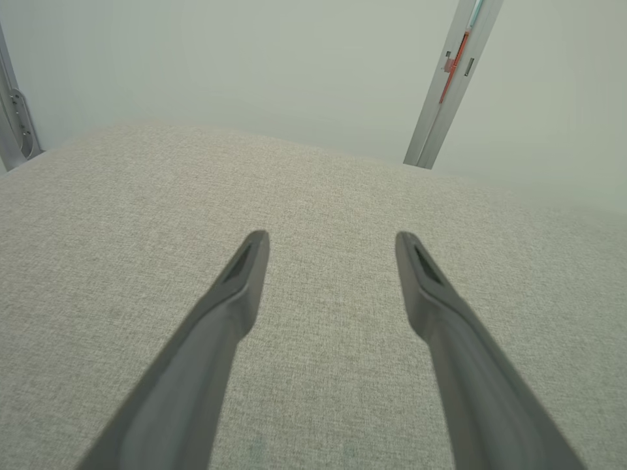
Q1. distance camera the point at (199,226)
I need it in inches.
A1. The point at (199,226) sits about 10.7 inches away.

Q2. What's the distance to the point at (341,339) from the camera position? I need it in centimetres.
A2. Approximately 21.1 centimetres.

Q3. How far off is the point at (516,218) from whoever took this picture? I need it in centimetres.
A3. 37.1 centimetres.

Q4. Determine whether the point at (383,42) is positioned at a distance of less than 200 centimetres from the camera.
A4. Yes.

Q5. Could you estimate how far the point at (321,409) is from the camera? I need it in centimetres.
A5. Estimated at 18.0 centimetres.

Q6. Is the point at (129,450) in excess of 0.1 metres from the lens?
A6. No.

